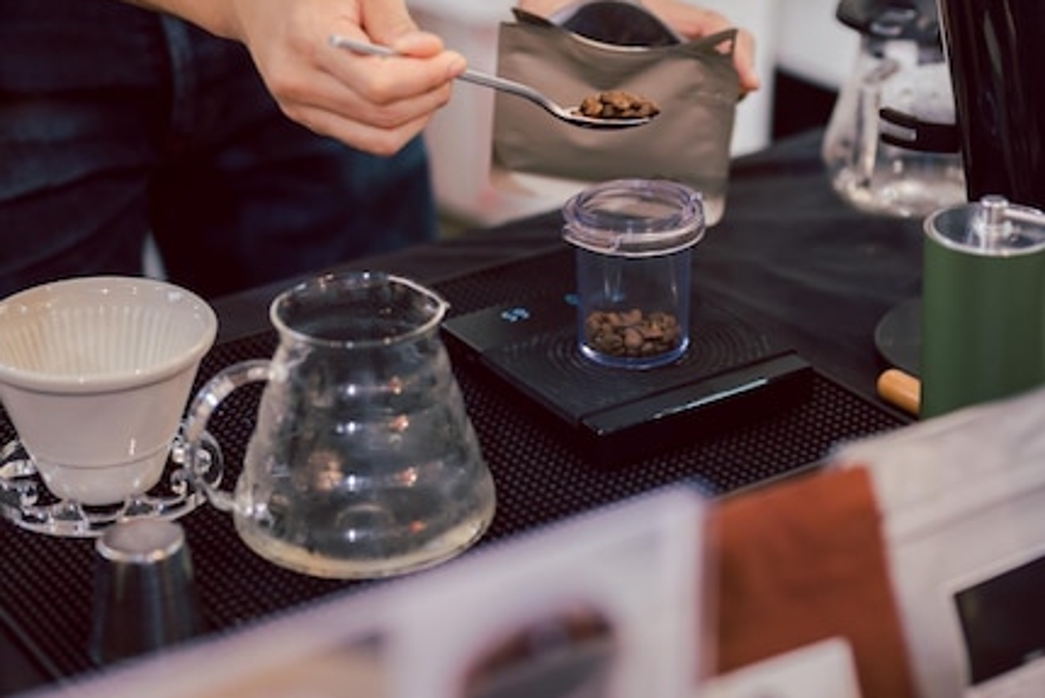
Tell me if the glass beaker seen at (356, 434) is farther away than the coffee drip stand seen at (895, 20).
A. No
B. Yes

A

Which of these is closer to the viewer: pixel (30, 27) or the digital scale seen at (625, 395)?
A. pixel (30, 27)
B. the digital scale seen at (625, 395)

B

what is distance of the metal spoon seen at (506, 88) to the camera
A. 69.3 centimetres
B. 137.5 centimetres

B

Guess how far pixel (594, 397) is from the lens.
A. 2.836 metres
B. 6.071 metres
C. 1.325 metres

C

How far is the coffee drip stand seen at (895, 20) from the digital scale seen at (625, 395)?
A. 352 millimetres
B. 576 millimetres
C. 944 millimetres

A

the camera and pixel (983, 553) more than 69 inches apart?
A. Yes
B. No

B

